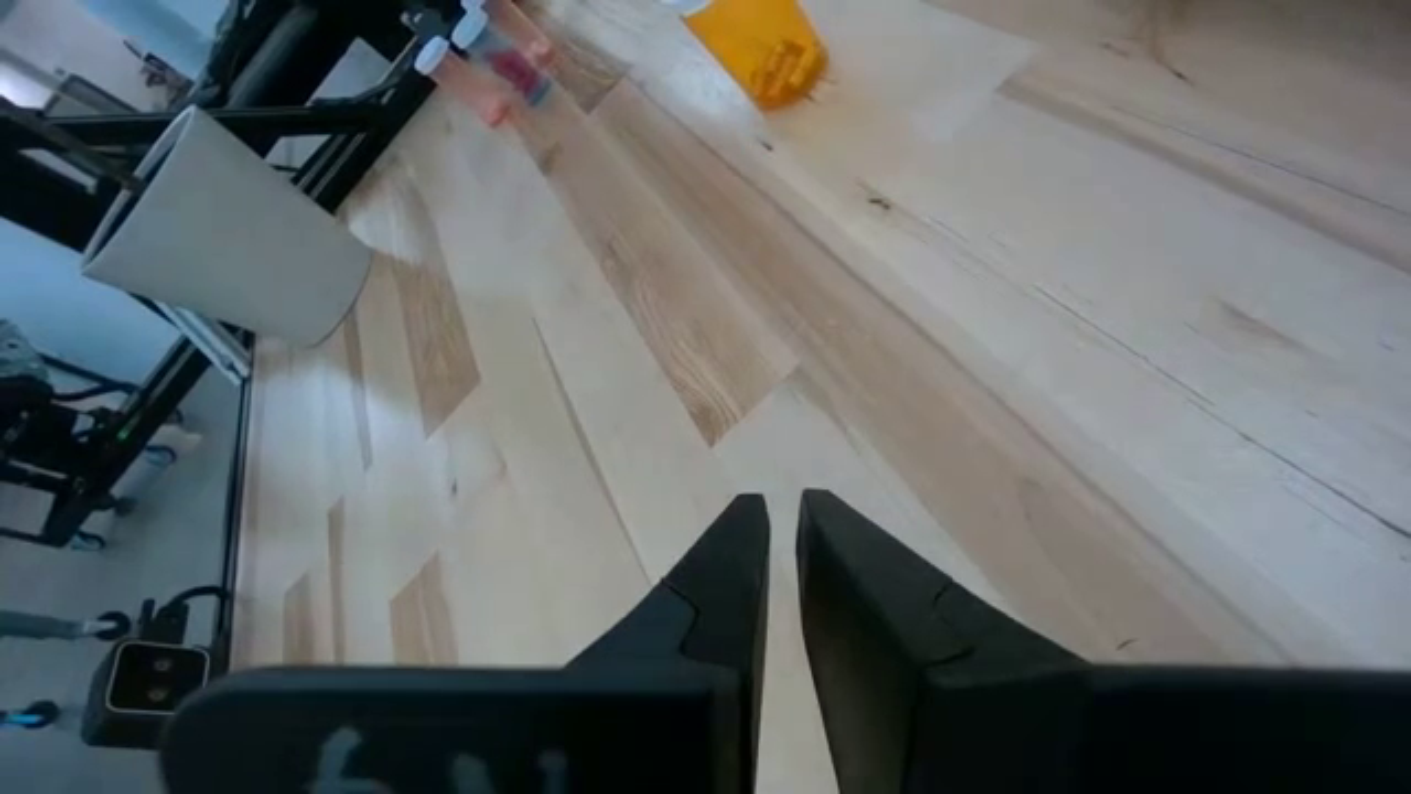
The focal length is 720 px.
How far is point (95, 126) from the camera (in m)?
0.530
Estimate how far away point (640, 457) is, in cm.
27.0
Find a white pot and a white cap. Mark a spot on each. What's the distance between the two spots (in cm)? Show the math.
White pot: pixel (223, 243), depth ≈ 45.1 cm
White cap: pixel (433, 51), depth ≈ 46.6 cm
Offset in the image plane ≈ 18.1 cm
Depth offset = 46.6 - 45.1 = 1.5 cm
Straight-line distance = √(offset in the image plane² + depth offset²) = √(18.1² + 1.5²) = 18.2 cm
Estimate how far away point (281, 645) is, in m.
0.380
